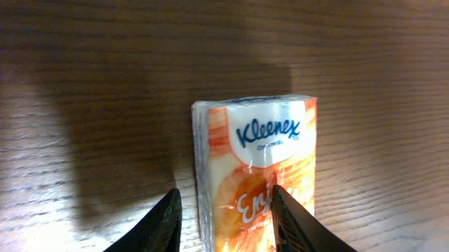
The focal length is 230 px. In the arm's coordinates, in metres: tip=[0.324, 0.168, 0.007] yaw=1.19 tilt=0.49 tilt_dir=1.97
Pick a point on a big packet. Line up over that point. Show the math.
Big packet: pixel (255, 131)
Where the gripper would land: (221, 208)
Offset right in the image ≈ 0.009 m
Offset up in the image ≈ 0.033 m
Image right, in the arm's axes = (cos(yaw), sin(yaw)) = (cos(1.19), sin(1.19)) = (0.372, 0.928)
Image up, in the arm's axes = (-sin(yaw), cos(yaw)) = (-0.928, 0.372)
Move = offset right × image right + offset up × image up = 0.009 × (0.372, 0.928) + 0.033 × (-0.928, 0.372) = (-0.027, 0.021) m
Goal = tip + move = (0.324, 0.168) + (-0.027, 0.021) = (0.297, 0.189) m
Length of the move = √((-0.027)² + 0.021²) = 0.034 m
Lined up before moving (within 0.02 m)? 0.034 ≥ 0.02, so no
